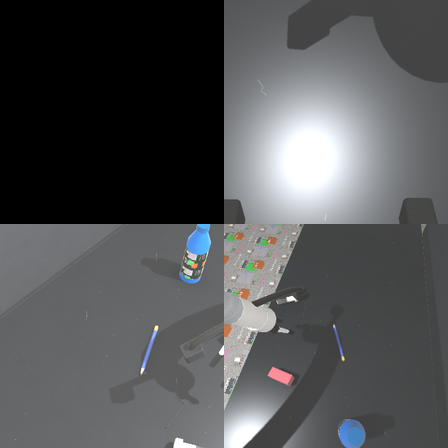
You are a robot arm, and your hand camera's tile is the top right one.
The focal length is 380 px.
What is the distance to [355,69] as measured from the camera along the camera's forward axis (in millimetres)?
165

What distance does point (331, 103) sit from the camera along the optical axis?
17.1cm

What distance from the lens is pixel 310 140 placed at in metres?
0.178

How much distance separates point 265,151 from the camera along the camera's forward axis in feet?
0.598

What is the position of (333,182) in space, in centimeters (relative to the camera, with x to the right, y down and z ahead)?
(-0.1, 3.4, 18.6)

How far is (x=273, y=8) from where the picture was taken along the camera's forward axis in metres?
0.158

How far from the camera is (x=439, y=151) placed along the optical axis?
17.6cm

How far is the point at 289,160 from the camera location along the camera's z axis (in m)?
0.183

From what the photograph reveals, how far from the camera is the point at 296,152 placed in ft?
0.595

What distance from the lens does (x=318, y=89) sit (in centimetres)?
16.9
